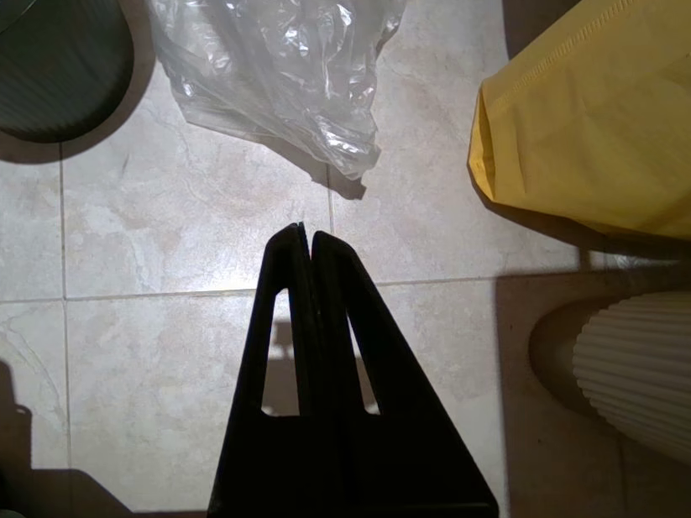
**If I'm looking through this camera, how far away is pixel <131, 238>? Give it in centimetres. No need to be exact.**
58 centimetres

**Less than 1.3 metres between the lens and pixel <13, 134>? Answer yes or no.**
yes

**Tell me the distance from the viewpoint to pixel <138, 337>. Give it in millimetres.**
575 millimetres

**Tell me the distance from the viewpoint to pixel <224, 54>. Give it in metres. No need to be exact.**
0.56 metres

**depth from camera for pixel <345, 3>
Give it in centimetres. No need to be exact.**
53 centimetres

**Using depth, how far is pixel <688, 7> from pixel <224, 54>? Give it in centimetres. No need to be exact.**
39 centimetres

